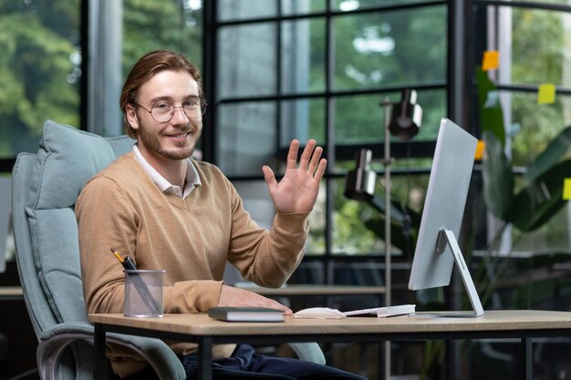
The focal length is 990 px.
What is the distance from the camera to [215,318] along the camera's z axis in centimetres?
171

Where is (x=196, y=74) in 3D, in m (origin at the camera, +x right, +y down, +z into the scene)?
(-0.20, -0.27, 2.25)

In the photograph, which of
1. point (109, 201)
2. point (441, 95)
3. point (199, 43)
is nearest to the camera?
point (109, 201)

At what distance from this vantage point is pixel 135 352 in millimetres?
2008

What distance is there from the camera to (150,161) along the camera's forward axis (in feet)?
7.35

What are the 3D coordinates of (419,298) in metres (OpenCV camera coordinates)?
(0.60, 0.49, 4.46)

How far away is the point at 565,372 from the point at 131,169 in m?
2.84

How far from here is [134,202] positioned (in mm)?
2119

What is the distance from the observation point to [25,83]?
20.9 feet

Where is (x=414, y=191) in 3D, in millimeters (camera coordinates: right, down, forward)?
(601, 8, 4590)

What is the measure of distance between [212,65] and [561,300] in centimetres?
215

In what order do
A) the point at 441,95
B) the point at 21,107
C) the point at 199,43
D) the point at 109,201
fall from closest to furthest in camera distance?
the point at 109,201 < the point at 441,95 < the point at 199,43 < the point at 21,107

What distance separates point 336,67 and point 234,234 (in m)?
2.57

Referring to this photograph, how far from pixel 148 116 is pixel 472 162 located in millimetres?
750

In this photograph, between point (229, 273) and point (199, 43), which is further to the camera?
point (199, 43)

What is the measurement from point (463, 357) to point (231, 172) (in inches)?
61.8

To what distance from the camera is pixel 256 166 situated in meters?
5.08

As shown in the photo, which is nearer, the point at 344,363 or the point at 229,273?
the point at 229,273

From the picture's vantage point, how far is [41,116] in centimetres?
644

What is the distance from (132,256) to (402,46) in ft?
9.46

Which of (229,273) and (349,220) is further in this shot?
(349,220)

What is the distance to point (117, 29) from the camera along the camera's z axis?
5.82 meters

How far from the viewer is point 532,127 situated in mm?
4484
